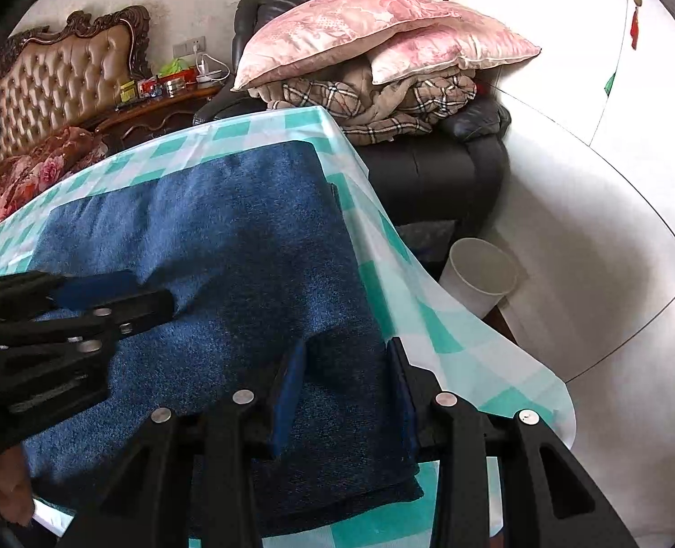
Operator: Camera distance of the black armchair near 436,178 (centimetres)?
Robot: 64.7 cm
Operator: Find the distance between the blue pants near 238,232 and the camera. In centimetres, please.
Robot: 14.9 cm
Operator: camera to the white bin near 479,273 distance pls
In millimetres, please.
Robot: 809 mm
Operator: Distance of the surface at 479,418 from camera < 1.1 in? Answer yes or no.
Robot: No
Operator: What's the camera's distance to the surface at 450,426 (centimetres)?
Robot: 6.3 cm
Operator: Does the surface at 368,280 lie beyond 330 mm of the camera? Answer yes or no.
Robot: No
